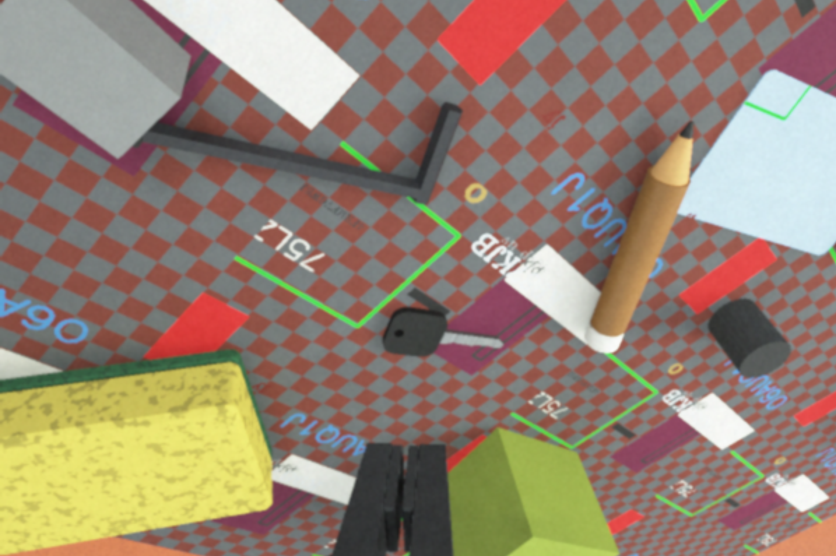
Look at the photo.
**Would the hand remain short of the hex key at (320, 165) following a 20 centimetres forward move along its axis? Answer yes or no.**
No.

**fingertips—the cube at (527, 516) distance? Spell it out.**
Seventeen centimetres.

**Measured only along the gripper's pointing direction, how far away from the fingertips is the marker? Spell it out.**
Twelve centimetres.

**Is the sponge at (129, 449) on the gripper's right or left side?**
Left.

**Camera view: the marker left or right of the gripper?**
Right.

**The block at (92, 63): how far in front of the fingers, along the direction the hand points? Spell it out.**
Six centimetres.

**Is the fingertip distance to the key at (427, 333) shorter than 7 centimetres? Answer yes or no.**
No.

